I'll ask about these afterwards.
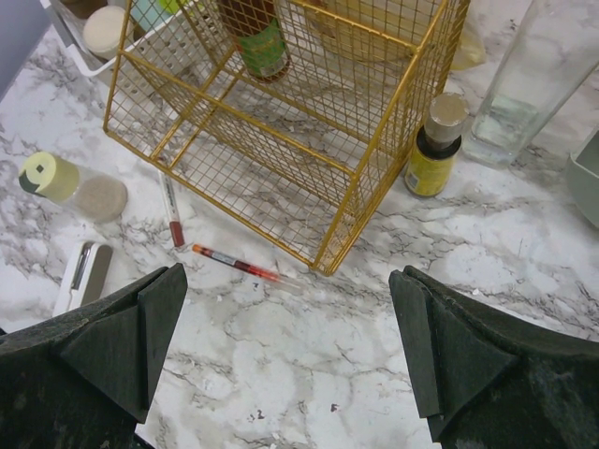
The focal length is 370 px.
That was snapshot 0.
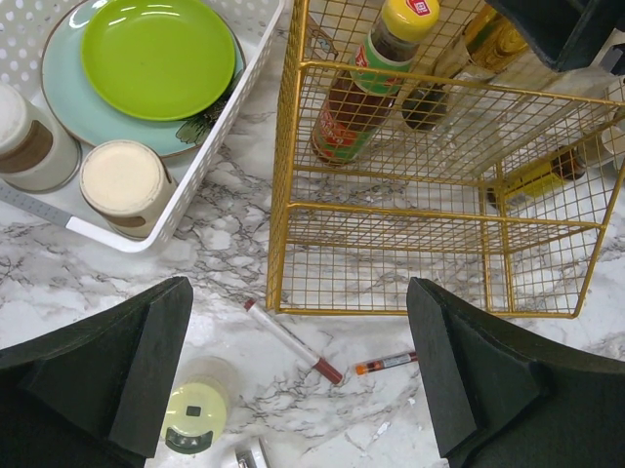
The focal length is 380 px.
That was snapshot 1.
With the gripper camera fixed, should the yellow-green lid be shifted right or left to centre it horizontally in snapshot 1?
Left.

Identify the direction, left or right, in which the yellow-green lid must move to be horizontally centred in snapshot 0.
Right.

